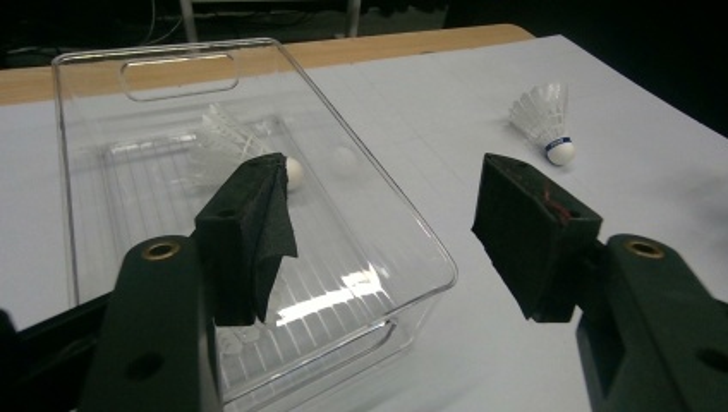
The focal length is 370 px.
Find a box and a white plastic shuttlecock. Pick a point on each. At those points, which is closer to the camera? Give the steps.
Box: at (368, 277), depth ≈ 26.3 cm
White plastic shuttlecock: at (539, 107), depth ≈ 37.8 cm
Compare the depths: 26.3 < 37.8
Closer to the camera: box
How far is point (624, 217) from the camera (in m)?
0.349
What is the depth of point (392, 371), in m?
0.223
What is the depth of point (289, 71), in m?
0.301
